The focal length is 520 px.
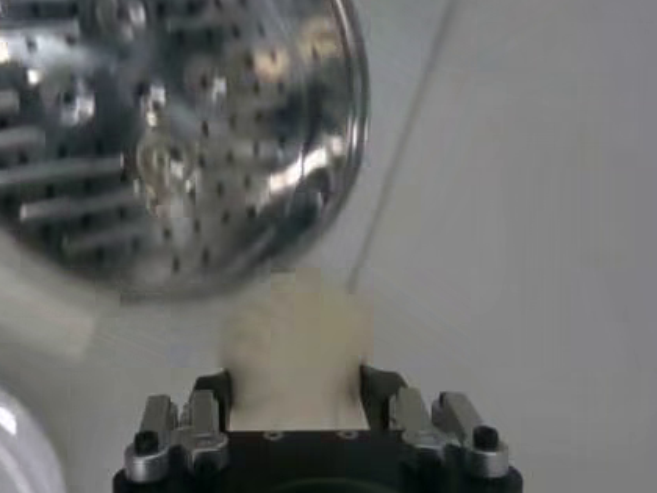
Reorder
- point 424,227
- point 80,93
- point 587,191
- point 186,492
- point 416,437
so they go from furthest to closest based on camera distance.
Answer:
point 587,191 > point 424,227 > point 80,93 > point 416,437 > point 186,492

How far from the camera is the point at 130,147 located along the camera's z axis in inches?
13.56

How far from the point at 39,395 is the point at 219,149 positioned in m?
0.268

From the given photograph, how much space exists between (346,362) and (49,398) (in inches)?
12.99

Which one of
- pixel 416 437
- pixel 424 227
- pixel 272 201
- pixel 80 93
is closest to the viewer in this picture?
pixel 416 437

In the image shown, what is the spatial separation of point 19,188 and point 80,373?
21.2 cm

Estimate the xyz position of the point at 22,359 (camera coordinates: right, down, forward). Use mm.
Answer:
(-265, 97, 416)

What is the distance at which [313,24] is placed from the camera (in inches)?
15.93

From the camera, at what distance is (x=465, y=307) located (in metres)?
0.638

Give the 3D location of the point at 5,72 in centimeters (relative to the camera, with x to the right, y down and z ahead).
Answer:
(-19.9, -10.7, 30.1)

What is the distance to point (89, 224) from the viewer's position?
324 mm

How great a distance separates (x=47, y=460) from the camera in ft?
1.311

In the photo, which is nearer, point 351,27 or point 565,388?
point 351,27

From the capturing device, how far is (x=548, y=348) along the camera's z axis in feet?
2.185

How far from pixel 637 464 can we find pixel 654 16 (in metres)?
0.650

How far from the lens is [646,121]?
0.814 m

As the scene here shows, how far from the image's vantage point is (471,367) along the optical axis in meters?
0.625

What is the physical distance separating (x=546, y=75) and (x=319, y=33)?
42.4cm

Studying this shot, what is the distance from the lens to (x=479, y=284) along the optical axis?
2.090ft

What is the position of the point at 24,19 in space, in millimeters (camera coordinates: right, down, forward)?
(-192, -144, 310)

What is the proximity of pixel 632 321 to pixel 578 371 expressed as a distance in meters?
0.146

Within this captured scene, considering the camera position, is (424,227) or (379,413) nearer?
(379,413)

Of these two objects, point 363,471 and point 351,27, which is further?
point 351,27
